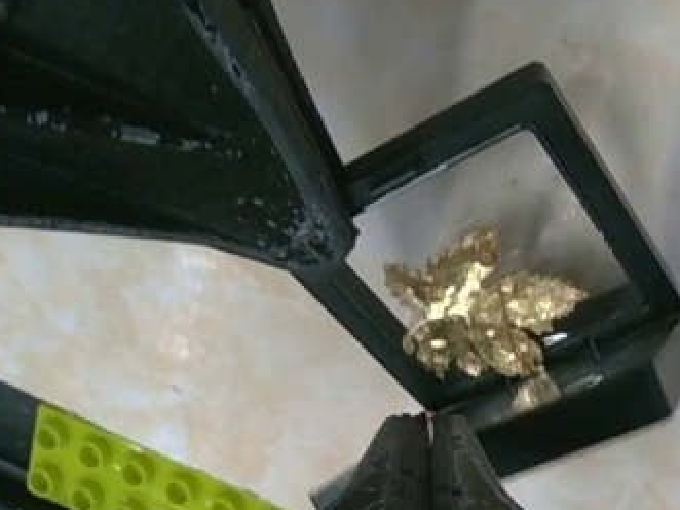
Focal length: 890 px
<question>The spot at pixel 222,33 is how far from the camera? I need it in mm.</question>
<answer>141</answer>
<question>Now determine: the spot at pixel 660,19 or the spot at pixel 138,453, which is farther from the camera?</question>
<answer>spot at pixel 138,453</answer>
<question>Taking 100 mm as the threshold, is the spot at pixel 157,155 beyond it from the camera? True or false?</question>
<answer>True</answer>
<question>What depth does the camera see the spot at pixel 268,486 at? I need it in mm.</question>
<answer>260</answer>
